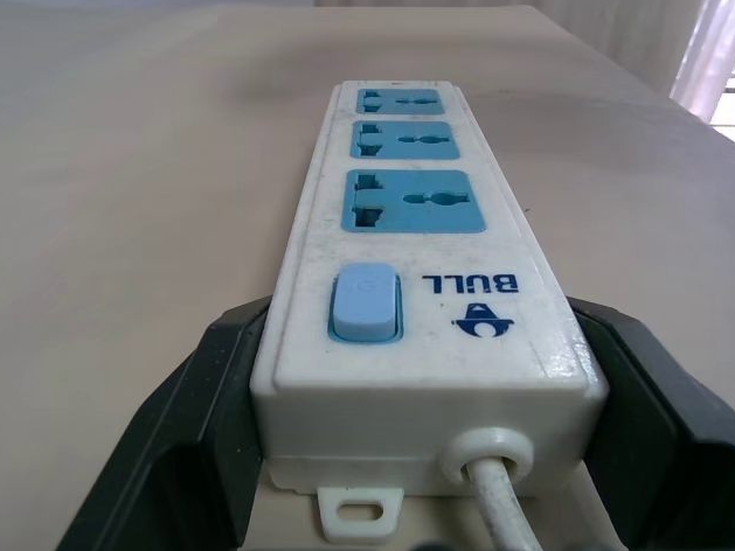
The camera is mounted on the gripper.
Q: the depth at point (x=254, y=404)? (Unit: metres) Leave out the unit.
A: 0.072
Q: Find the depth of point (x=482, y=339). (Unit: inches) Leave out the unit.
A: 3.0
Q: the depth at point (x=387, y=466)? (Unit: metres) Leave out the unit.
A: 0.082
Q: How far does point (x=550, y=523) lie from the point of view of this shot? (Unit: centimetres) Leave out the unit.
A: 8.5
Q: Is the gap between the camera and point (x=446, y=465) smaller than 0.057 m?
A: No
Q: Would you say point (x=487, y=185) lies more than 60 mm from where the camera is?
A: Yes
